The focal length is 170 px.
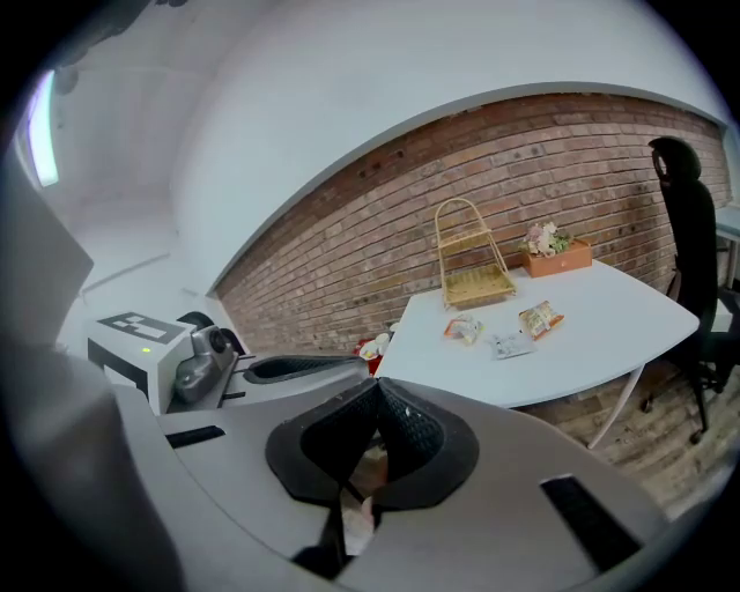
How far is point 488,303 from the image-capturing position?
1.664 ft

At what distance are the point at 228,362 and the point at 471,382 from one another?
364 millimetres

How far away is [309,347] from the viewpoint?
4.481ft

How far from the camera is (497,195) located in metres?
0.56

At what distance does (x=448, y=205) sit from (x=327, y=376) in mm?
761

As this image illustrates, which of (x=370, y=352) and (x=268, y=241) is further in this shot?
(x=268, y=241)

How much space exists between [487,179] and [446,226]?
0.26 m

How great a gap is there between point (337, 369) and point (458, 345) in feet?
1.23

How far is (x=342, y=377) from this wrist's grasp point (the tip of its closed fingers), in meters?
0.02

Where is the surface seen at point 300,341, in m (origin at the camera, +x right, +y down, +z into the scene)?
(-0.666, 0.396, 1.385)

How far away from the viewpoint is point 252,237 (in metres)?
0.98

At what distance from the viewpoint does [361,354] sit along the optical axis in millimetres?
923

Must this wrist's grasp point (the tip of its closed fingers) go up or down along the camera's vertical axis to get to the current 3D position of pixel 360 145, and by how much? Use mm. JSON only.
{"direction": "up", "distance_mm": 625}

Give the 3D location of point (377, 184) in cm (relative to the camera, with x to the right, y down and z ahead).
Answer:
(-0.4, -50.2, 71.2)

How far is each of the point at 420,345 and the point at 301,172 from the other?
860mm

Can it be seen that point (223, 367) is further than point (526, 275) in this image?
No

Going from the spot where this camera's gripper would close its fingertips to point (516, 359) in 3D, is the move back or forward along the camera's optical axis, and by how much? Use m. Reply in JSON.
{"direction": "forward", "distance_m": 0.176}

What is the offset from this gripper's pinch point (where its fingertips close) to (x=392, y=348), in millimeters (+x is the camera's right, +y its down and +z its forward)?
(49, 106, 398)

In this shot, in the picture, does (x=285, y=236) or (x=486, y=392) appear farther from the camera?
(x=285, y=236)

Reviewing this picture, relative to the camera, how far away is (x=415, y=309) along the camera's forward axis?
0.69 m

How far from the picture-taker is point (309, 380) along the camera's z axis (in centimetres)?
10.0

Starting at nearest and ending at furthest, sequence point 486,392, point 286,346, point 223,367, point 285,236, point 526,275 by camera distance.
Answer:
1. point 223,367
2. point 486,392
3. point 526,275
4. point 285,236
5. point 286,346

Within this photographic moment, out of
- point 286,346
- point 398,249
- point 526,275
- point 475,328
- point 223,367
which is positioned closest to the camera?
point 223,367

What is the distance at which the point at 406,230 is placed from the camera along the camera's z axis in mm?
753

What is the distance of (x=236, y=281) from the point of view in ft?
4.79

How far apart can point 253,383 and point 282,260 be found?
1.20 m

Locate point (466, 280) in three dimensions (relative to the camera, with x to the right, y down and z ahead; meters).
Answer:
(0.364, -0.061, 0.676)
